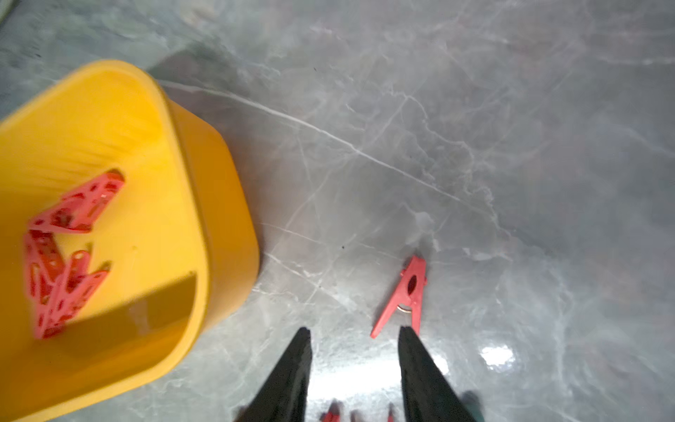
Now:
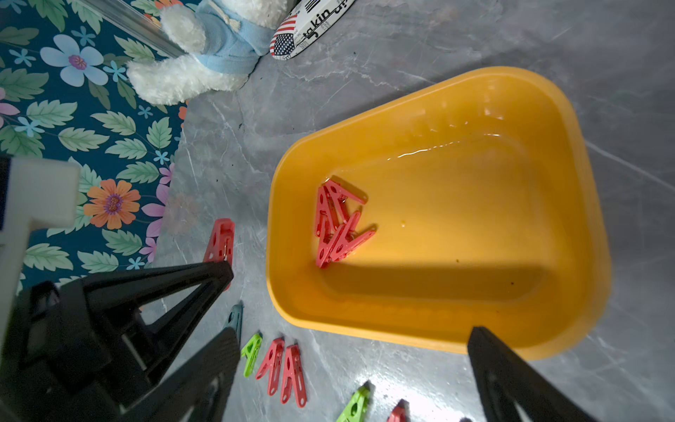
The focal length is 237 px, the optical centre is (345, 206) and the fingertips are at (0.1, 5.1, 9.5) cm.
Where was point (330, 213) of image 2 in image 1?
[43, 263]
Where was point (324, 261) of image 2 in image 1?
[47, 328]
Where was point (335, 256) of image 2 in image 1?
[58, 315]
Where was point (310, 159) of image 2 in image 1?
out of view
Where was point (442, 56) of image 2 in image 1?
[131, 45]
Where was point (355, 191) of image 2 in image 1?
[76, 227]
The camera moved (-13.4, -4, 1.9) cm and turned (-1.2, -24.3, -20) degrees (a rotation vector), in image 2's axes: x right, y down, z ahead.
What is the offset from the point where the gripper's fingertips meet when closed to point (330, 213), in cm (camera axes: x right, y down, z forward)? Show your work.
Match in image 1: (43, 263)
Lens distortion: small
Without the rotation = (43, 263) rotated by (1.2, 24.3, 20) degrees = (220, 181)
Parallax in x = 220 − 330 = -110 px
Pixels from centre = 220 − 345 = -125 px
Depth = (focal length × move right − pixels from centre × move ahead) ÷ parallax = (237 × (-13.4) − (-125) × 1.9) ÷ (-110) = (-3175.8 − (-237.5)) ÷ (-110) = -2938.3 ÷ (-110) = 26.7 cm
Right of the camera = (x − centre x) × depth ÷ focal length = (330 − 345) × 26.7 ÷ 237 = -1.7 cm
Down from the camera = (y − centre y) × depth ÷ focal length = (213 − 206) × 26.7 ÷ 237 = 0.8 cm
Offset = (right, down, depth) − fingertips = (-1.7, 0.8, 26.7) − (0.1, 5.1, 9.5) = (-1.8, -4.3, 17.2) cm
Would the fingertips close on that exact spot? no
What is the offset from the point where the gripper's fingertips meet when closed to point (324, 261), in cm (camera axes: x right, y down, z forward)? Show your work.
Match in image 1: (47, 328)
Lens distortion: small
Without the rotation = (47, 328) rotated by (1.2, 24.3, 20) degrees = (210, 224)
Parallax in x = 210 − 324 = -114 px
Pixels from centre = 210 − 345 = -135 px
Depth = (focal length × move right − pixels from centre × move ahead) ÷ parallax = (237 × (-13.4) − (-135) × 1.9) ÷ (-114) = (-3175.8 − (-256.5)) ÷ (-114) = -2919.3 ÷ (-114) = 25.6 cm
Right of the camera ≈ -2.3 cm
Down from the camera ≈ 5.6 cm
Offset = (right, down, depth) − fingertips = (-2.3, 5.6, 25.6) − (0.1, 5.1, 9.5) = (-2.4, 0.5, 16.1) cm
Would the fingertips close on that exact spot? no
